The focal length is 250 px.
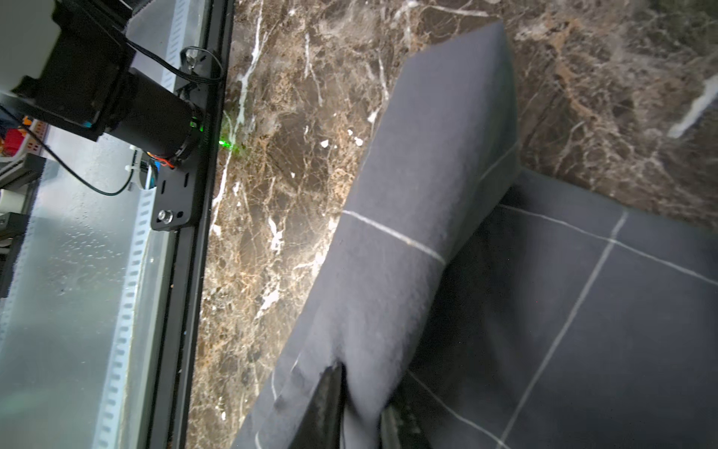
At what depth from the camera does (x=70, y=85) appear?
180 millimetres

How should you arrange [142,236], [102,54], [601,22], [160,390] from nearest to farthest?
[601,22] → [102,54] → [160,390] → [142,236]

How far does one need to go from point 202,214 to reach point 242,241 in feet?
0.223

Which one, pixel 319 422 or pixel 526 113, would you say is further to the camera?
pixel 526 113

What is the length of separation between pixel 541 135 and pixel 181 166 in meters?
0.329

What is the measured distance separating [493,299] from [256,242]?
7.49 inches

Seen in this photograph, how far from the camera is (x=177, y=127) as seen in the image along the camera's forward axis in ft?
0.845

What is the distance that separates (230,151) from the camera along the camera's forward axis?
0.271 m

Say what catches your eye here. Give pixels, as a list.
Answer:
- roll [412, 217]

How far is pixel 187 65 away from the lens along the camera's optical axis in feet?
1.000

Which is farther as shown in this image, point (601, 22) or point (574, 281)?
point (601, 22)

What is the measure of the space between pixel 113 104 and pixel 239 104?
0.108 metres

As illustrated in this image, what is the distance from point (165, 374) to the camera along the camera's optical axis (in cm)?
23.7

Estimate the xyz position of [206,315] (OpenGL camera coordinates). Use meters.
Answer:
(-0.138, -0.075, -0.233)

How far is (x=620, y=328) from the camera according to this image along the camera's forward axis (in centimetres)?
10.9

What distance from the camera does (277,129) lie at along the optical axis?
0.813 feet

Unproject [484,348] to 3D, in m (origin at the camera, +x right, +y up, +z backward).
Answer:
(0.067, -0.057, -0.130)

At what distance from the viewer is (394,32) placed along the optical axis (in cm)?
21.0
